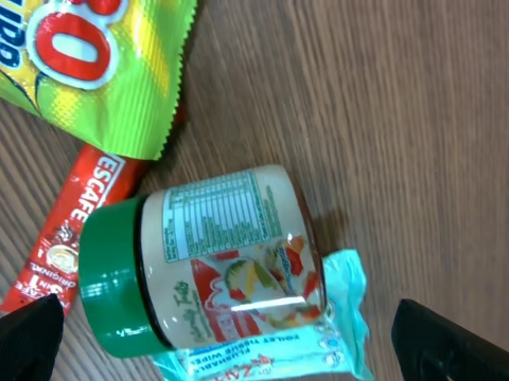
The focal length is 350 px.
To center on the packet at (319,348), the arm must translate right.
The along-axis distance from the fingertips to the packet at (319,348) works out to 2.3 in.
